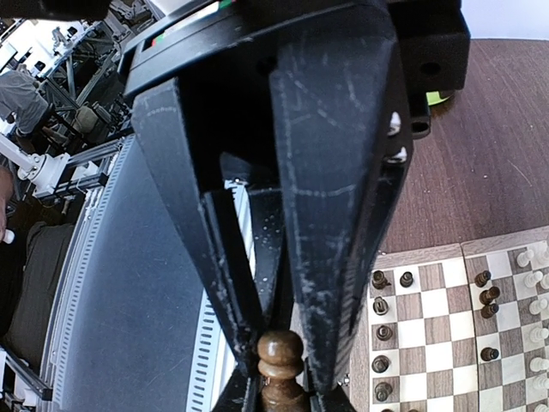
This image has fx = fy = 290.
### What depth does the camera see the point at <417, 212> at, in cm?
~36.1 cm

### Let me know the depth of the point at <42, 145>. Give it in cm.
~238.4 cm

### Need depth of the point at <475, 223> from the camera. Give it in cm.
~32.3 cm

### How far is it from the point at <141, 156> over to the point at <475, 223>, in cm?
~68.6 cm

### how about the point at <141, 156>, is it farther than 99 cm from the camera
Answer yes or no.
No

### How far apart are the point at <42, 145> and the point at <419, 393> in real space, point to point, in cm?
~354.8 cm

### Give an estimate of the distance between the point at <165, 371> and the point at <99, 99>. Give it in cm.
~376.8 cm

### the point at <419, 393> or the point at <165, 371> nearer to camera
The point at <419, 393>

